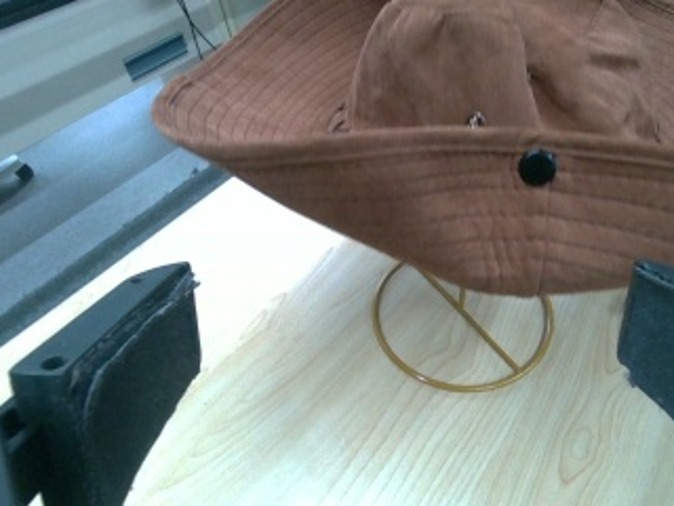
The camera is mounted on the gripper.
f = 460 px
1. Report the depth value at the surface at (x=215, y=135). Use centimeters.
24.3 cm
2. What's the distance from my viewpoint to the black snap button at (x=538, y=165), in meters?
0.158 m
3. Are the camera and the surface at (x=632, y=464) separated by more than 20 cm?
Yes
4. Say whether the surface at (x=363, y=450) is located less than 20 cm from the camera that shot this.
No
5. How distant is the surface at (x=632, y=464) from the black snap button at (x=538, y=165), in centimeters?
26.7 cm
